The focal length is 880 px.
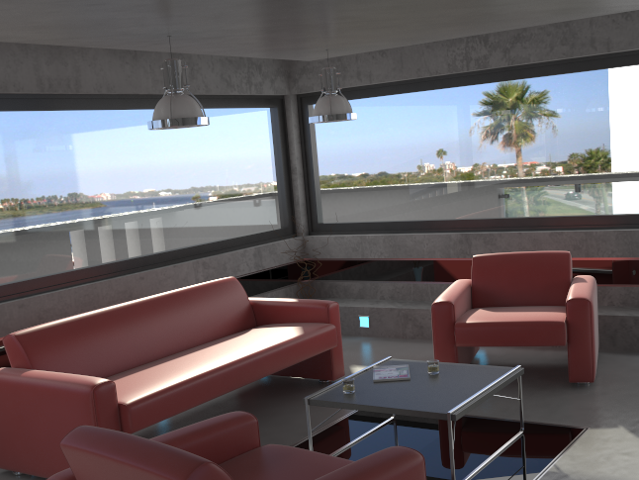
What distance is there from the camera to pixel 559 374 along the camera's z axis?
6719 mm

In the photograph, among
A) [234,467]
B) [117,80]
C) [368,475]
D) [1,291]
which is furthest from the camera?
[117,80]

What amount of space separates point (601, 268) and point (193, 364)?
384cm

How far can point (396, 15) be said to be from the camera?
216 inches

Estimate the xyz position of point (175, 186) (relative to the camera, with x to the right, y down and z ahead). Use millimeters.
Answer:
(-1311, -484, 8035)

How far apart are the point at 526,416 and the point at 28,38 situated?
3905mm

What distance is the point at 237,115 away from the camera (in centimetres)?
879

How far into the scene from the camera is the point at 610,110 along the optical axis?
7651mm

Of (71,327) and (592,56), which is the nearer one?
(71,327)

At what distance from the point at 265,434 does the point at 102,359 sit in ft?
4.00

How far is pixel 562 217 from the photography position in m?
7.95

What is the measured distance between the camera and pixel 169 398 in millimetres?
5294

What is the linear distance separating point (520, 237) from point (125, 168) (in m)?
3.59

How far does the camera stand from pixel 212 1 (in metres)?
4.47

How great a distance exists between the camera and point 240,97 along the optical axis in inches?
343

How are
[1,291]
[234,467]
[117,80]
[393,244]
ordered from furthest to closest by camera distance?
1. [393,244]
2. [117,80]
3. [1,291]
4. [234,467]

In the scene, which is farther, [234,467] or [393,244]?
[393,244]

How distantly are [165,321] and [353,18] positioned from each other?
259cm

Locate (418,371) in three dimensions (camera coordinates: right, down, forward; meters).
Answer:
(0.63, 0.84, 5.54)

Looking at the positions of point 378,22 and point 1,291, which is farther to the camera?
point 1,291

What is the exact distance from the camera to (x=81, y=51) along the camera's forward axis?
697cm

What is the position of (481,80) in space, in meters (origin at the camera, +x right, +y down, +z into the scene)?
(1.50, -1.47, 8.22)

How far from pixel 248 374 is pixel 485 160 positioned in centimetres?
358
